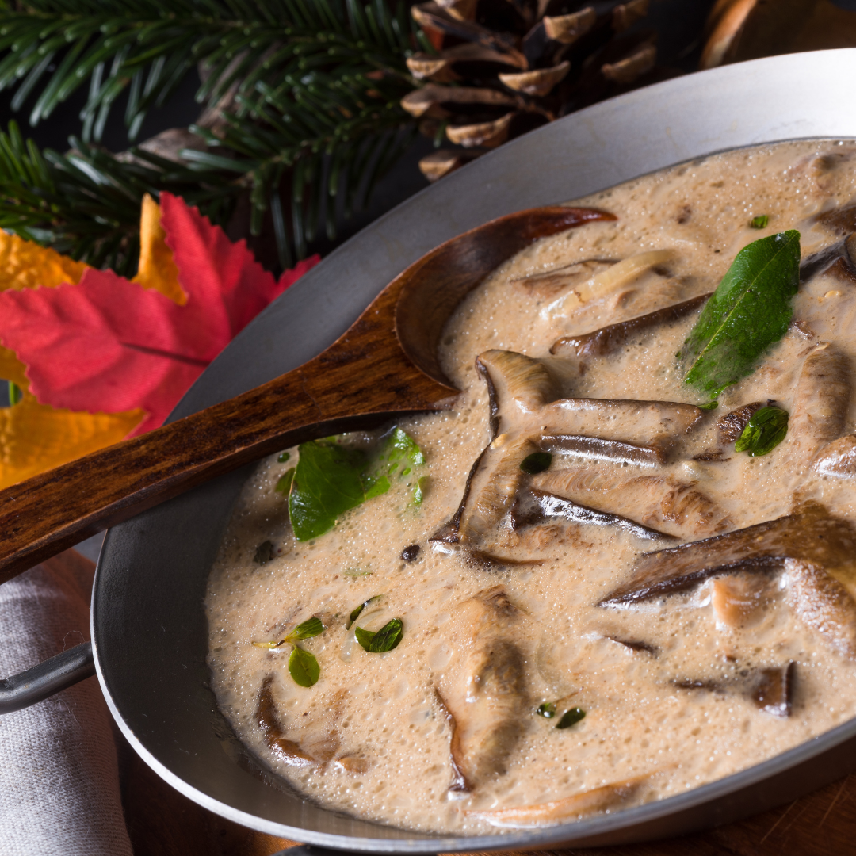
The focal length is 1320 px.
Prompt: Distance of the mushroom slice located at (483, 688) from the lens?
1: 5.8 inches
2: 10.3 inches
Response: 2

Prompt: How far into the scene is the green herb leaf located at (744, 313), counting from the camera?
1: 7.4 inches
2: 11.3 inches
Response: 2

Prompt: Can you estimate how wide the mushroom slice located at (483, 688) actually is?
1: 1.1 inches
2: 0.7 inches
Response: 2

